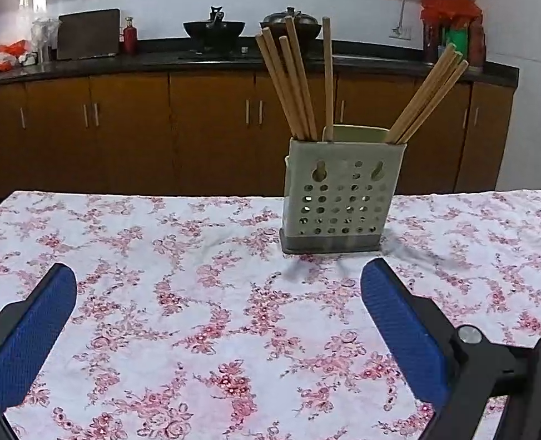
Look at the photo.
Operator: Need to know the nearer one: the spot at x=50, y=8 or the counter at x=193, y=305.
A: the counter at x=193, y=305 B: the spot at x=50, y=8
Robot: A
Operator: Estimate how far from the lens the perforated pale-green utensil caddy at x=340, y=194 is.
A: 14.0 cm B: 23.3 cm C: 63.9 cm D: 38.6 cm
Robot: D
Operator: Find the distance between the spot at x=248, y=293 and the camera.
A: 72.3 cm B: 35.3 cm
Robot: B
